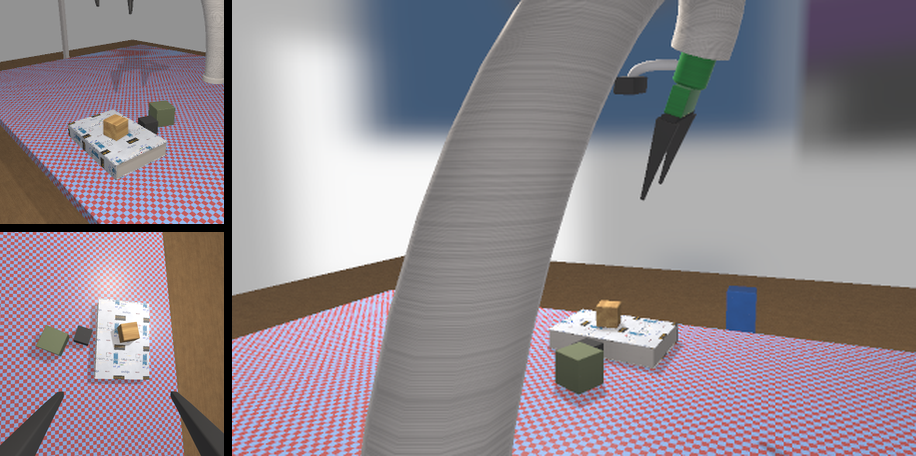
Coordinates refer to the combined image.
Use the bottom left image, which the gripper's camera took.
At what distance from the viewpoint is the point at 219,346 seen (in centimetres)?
147.5

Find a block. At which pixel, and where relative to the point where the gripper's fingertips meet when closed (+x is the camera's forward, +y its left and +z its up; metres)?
(83,335), offset (0.249, 0.073, 0.062)

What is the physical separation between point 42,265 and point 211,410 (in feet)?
5.240

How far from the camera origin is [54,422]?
0.385 m

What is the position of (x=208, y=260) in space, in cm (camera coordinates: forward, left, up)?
(158.4, -94.8, 82.1)

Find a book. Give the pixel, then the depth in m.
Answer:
(109, 345), 0.399 m

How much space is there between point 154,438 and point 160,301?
1.250 ft

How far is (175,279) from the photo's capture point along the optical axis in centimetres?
148.0

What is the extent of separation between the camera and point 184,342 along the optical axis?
141.4cm

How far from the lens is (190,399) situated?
1352 mm

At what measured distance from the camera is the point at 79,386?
0.406 m

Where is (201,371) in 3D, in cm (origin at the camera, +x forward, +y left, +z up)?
(140.7, -77.7, -23.6)

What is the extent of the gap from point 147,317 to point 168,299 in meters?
0.114

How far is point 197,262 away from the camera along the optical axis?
5.094 ft

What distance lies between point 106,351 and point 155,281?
0.882 ft

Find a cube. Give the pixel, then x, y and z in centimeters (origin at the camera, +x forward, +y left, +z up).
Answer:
(128,332), at (37.1, -3.8, 2.7)

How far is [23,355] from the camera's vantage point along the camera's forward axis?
0.391 m
